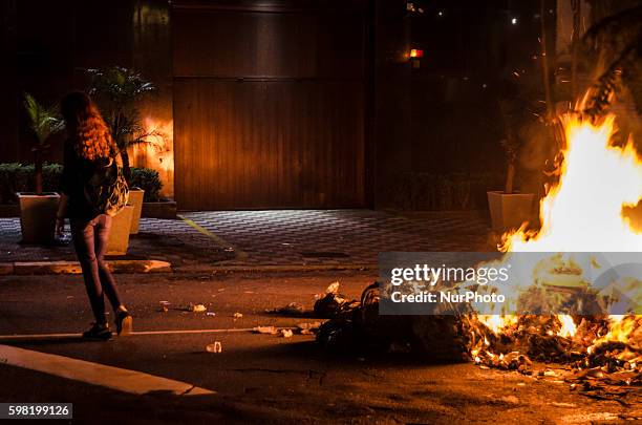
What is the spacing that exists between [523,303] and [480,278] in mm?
483

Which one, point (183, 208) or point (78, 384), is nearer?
point (78, 384)

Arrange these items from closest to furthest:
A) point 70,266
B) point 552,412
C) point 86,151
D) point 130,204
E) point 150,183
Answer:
1. point 552,412
2. point 86,151
3. point 70,266
4. point 130,204
5. point 150,183

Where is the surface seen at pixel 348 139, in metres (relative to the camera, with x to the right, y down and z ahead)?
(0.55, -1.46, 20.98)

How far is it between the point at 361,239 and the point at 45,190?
19.8 feet

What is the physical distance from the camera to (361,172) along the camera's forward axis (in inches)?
831

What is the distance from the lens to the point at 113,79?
15.4 meters

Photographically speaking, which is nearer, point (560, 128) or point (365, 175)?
point (560, 128)

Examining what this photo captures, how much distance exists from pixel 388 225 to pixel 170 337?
32.6 ft

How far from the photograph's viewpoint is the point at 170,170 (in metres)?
19.9

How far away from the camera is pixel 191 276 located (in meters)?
12.4

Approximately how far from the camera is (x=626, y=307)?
7750 millimetres

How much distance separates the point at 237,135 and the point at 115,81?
521cm

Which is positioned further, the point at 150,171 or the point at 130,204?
the point at 150,171

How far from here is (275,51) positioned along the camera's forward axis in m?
20.5

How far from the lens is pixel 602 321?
25.7ft

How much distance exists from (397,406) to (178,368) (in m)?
1.75

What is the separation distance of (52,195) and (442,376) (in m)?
8.92

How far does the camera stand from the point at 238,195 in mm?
20562

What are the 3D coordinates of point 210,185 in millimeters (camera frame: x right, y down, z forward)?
(-2142, -528, 20375)

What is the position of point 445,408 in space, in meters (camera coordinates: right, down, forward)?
(0.74, 1.17, 6.28)

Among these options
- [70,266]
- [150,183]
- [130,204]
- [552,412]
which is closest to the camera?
[552,412]

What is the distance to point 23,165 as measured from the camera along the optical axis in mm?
19234
